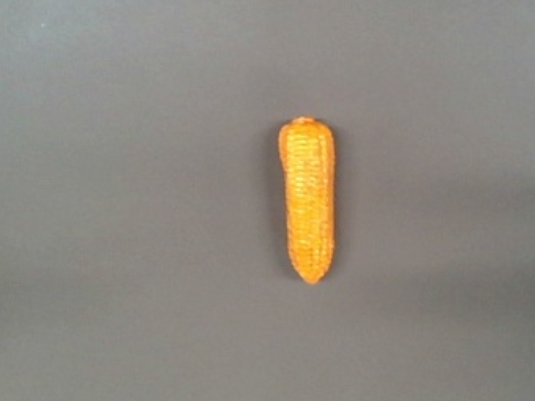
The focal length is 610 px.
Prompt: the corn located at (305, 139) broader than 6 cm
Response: no

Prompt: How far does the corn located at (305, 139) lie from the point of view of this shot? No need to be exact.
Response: I'd say 46 cm.

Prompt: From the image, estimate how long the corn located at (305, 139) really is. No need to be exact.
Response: About 13 cm, I think.

